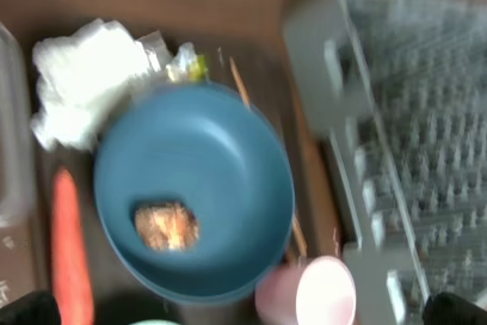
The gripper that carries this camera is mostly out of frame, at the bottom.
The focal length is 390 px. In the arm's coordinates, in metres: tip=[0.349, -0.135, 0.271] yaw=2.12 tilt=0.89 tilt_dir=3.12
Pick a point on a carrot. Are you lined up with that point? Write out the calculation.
Carrot: at (73, 295)
Spot straight below the gripper: (56, 285)
Gap right in the image: about 0.009 m
Gap up in the image: about -0.007 m
Image right, in the arm's axes = (cos(yaw), sin(yaw)) = (cos(2.12), sin(2.12)) = (-0.522, 0.853)
Image up, in the arm's axes = (-sin(yaw), cos(yaw)) = (-0.853, -0.522)
Move = gap right * image right + gap up * image up = 0.009 * (-0.522, 0.853) + (-0.007) * (-0.853, -0.522) = (0.001, 0.011) m
New position = tip + move = (0.349, -0.135) + (0.001, 0.011) = (0.350, -0.124) m
Length of the move = sqrt(0.001^2 + 0.011^2) = 0.011 m
Lined up (within 0.02 m)? 0.011 < 0.02, so yes
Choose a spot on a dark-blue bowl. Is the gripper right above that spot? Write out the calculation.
Dark-blue bowl: at (192, 152)
Spot straight below the gripper: (56, 285)
Gap right in the image: about 0.112 m
Gap up in the image: about 0.134 m
Image right, in the arm's axes = (cos(yaw), sin(yaw)) = (cos(2.12), sin(2.12)) = (-0.522, 0.853)
Image up, in the arm's axes = (-sin(yaw), cos(yaw)) = (-0.853, -0.522)
Move = gap right * image right + gap up * image up = 0.112 * (-0.522, 0.853) + 0.134 * (-0.853, -0.522) = (-0.173, 0.026) m
New position = tip + move = (0.349, -0.135) + (-0.173, 0.026) = (0.176, -0.109) m
Length of the move = sqrt((-0.173)^2 + 0.026^2) = 0.175 m
Lined up (within 0.02 m)? 0.175 >= 0.02, so no
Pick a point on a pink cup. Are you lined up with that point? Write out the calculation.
Pink cup: at (307, 293)
Spot straight below the gripper: (56, 285)
Gap right in the image: about 0.200 m
Gap up in the image: about -0.004 m
Image right, in the arm's axes = (cos(yaw), sin(yaw)) = (cos(2.12), sin(2.12)) = (-0.522, 0.853)
Image up, in the arm's axes = (-sin(yaw), cos(yaw)) = (-0.853, -0.522)
Move = gap right * image right + gap up * image up = 0.200 * (-0.522, 0.853) + (-0.004) * (-0.853, -0.522) = (-0.101, 0.173) m
New position = tip + move = (0.349, -0.135) + (-0.101, 0.173) = (0.248, 0.038) m
Length of the move = sqrt((-0.101)^2 + 0.173^2) = 0.200 m
Lined up (within 0.02 m)? 0.200 >= 0.02, so no
